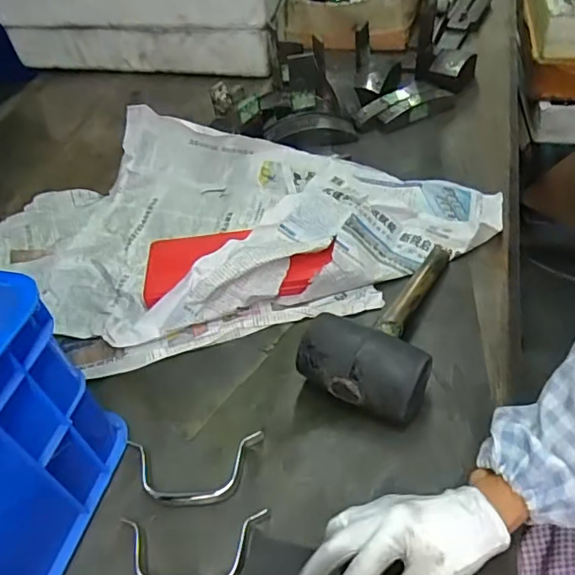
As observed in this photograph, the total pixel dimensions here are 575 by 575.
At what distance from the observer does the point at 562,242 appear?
164.3 centimetres

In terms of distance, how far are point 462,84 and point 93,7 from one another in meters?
0.67

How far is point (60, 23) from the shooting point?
98.7cm

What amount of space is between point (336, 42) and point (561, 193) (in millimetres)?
1000

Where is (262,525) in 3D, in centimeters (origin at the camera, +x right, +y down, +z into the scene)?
(-2.1, 20.0, 44.5)

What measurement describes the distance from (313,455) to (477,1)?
1095 mm

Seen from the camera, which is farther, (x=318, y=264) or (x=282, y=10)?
(x=282, y=10)

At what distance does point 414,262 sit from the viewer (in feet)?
2.06

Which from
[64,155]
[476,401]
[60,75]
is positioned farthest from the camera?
[60,75]

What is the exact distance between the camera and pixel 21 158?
0.89 m

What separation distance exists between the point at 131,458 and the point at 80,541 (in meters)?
0.08

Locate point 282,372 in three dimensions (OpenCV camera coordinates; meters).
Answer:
(-0.004, 0.087, 0.540)

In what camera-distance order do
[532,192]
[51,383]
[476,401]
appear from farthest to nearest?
1. [532,192]
2. [476,401]
3. [51,383]

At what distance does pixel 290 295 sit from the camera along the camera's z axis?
1.984ft

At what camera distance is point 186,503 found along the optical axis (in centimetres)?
45.5

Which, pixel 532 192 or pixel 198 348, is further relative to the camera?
pixel 532 192

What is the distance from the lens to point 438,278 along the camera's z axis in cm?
58.9

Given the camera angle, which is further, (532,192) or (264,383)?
(532,192)

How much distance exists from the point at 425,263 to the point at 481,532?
1.035ft

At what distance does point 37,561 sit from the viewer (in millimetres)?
427

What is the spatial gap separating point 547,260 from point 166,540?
59.14 inches

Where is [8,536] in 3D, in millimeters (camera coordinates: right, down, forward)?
(-219, 196, 419)

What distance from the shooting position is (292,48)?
0.80m
